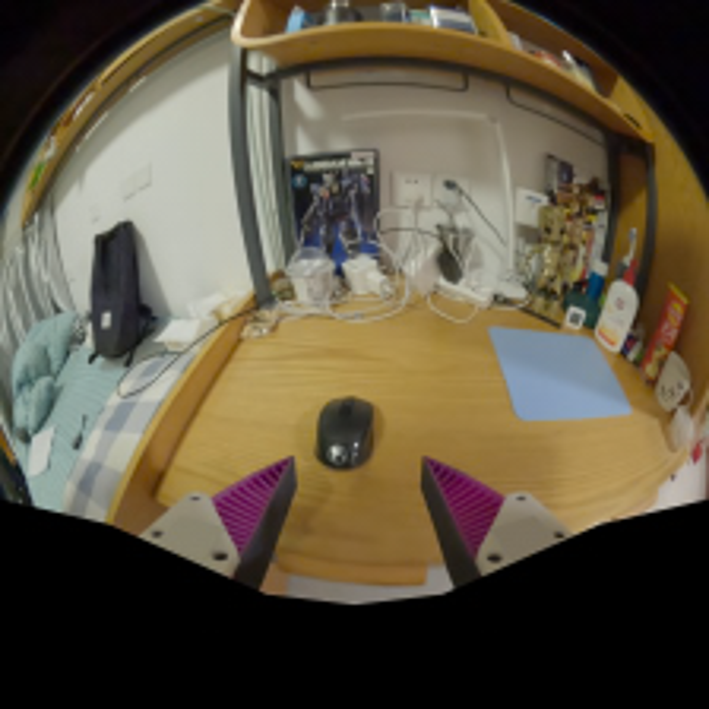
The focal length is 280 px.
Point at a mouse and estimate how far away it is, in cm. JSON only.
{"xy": [346, 432], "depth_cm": 28.0}
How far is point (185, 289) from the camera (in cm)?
81.3
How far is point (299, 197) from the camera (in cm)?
52.3
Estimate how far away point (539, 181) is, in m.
0.46
